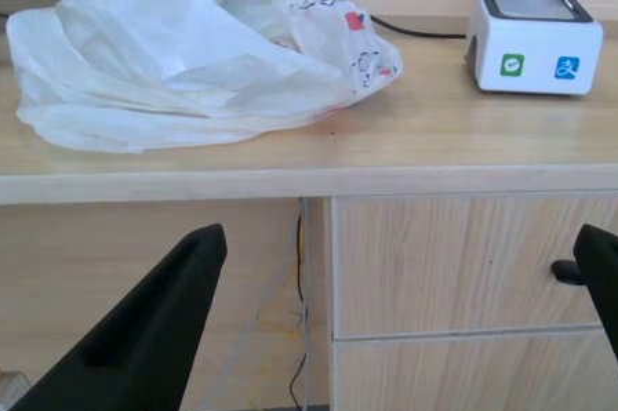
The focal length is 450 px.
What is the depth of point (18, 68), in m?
0.320
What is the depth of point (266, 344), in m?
1.038
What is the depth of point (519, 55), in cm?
38.1
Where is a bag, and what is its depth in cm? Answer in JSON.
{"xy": [192, 69], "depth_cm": 29.6}
